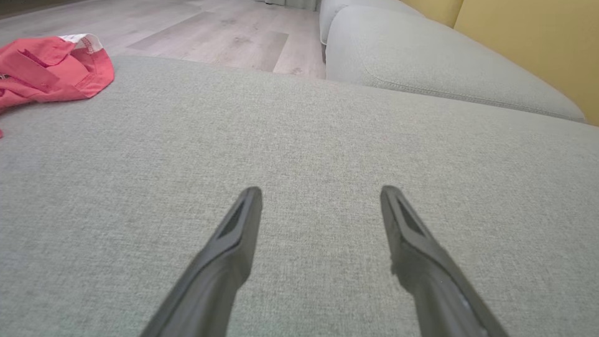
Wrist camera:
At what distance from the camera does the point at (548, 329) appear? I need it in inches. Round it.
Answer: The point at (548, 329) sits about 6 in away.
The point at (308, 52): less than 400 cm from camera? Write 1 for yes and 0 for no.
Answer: 1
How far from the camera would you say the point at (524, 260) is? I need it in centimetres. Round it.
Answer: The camera is 18 cm from the point at (524, 260).
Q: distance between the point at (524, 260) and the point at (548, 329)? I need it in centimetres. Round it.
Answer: I'd say 4 cm.
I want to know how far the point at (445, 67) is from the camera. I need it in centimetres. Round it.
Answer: The point at (445, 67) sits about 67 cm away.
